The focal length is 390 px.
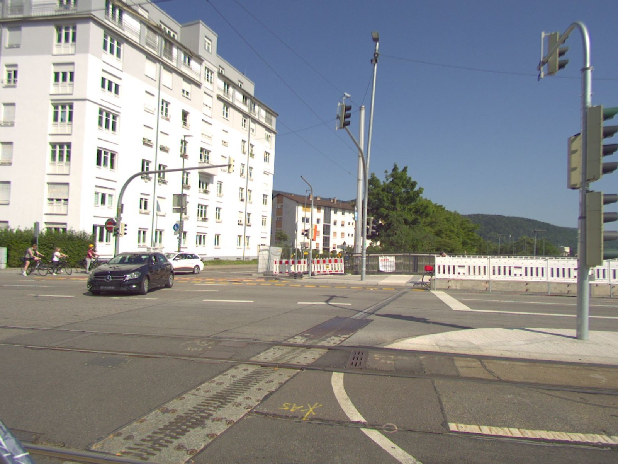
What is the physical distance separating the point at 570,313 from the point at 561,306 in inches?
65.5

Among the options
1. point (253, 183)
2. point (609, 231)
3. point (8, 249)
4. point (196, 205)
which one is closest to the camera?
point (609, 231)

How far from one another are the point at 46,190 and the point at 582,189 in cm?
3113

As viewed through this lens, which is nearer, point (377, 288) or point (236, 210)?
point (377, 288)

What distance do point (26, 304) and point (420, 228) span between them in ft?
110

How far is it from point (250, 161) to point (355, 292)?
34.2 meters

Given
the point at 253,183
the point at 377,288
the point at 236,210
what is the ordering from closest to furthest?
the point at 377,288
the point at 236,210
the point at 253,183

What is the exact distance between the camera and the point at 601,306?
43.3ft

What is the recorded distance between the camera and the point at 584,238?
6.41 meters

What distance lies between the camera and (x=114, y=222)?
29202mm

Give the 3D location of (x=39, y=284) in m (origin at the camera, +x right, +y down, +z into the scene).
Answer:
(-12.63, 2.38, 17.62)

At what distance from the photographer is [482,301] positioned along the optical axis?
14223 millimetres

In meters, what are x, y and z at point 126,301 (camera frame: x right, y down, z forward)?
(-5.51, 2.03, 11.45)

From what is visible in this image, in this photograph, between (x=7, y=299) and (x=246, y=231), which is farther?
(x=246, y=231)

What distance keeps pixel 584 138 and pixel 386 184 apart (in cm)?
3731

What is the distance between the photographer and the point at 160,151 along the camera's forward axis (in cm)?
3353

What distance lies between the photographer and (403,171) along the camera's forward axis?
40.5 metres

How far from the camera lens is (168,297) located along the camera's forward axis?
1272 cm

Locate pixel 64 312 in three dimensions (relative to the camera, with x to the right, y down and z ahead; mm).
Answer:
(-5740, 1839, 8848)

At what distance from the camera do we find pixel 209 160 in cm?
4016

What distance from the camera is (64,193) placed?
2697 centimetres

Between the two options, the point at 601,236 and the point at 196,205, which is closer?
the point at 601,236

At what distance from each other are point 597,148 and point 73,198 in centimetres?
2958
